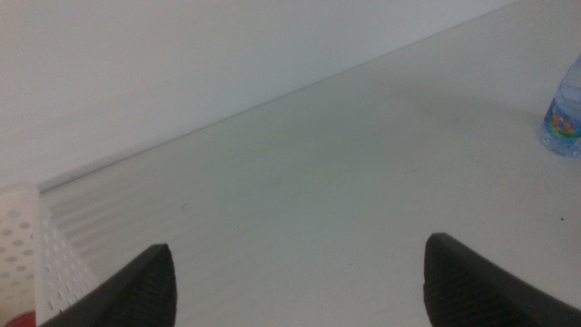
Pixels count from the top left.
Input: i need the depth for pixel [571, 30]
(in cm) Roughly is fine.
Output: about 64 cm
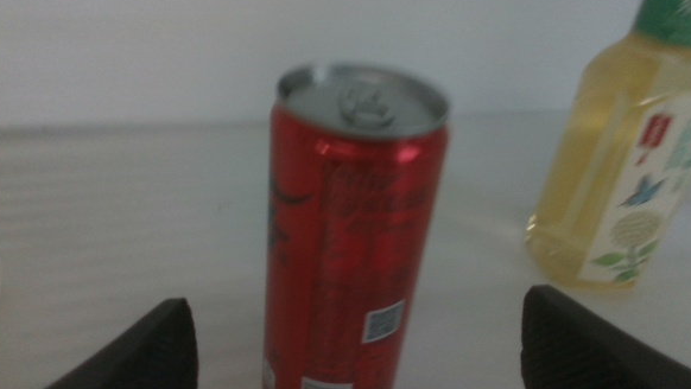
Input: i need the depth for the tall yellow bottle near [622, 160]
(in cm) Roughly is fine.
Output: about 28 cm
